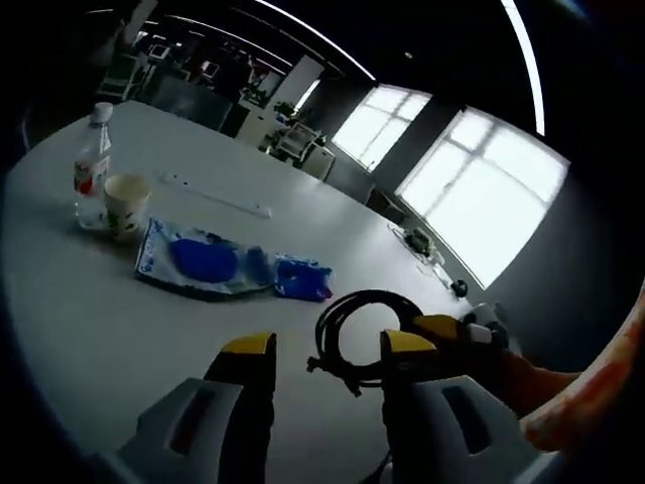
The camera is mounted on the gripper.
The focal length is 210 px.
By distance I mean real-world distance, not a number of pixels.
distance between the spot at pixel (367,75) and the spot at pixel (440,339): 4.936 metres.
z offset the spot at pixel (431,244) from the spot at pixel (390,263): 0.711 metres.
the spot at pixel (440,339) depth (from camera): 0.159 metres.
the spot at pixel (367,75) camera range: 3.483 metres.
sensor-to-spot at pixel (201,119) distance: 0.784 metres.
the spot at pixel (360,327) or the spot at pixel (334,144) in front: The spot at pixel (360,327).
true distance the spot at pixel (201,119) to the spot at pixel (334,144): 3.715 metres.
